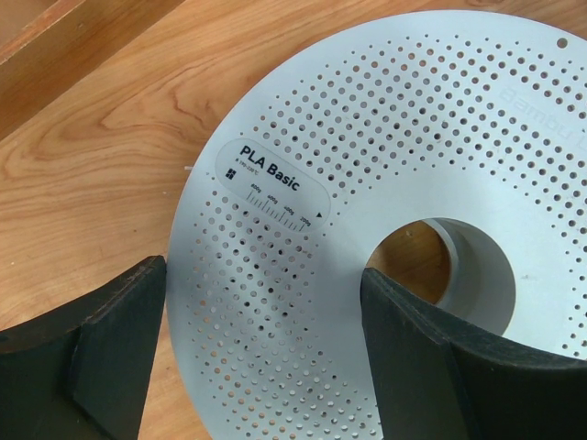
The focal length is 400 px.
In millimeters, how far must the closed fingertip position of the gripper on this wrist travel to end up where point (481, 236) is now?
82

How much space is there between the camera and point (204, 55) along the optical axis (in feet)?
0.679

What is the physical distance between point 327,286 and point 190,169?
10.6cm

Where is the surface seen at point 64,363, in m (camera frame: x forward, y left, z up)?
(0.070, 0.043, -0.027)

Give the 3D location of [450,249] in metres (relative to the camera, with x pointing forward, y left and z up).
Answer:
(0.208, -0.080, -0.015)

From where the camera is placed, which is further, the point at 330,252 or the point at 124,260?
the point at 124,260

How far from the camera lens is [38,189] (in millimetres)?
198

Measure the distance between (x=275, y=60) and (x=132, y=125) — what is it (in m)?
0.083

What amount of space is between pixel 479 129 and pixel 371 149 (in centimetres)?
3.8

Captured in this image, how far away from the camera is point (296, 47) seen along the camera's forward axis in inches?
8.38

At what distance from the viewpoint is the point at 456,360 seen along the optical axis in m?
0.076

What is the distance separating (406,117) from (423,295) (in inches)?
4.56

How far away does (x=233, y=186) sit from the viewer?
14.1cm

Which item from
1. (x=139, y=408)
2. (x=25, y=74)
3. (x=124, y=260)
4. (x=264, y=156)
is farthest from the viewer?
(x=124, y=260)

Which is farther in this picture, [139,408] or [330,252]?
[330,252]

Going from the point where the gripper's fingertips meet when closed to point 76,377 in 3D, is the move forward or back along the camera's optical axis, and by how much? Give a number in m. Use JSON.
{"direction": "back", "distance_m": 0.074}

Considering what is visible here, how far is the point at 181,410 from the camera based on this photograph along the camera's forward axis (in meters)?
0.211

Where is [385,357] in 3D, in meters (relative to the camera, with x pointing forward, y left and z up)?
(0.117, -0.027, -0.040)

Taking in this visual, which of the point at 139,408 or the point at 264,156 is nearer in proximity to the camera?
the point at 139,408

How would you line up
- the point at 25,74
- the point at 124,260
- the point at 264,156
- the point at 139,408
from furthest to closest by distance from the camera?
the point at 124,260
the point at 25,74
the point at 264,156
the point at 139,408

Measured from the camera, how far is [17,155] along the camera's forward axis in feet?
0.644

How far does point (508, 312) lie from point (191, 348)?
11.6cm

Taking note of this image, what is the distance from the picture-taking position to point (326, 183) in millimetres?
142

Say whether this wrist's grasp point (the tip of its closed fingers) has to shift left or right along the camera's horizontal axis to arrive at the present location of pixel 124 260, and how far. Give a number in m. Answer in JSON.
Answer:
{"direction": "left", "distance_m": 0.079}

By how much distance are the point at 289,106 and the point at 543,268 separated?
106 millimetres

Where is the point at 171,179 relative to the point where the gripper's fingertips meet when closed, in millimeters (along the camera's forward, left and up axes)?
(58, 54, 42)

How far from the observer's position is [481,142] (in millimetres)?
142
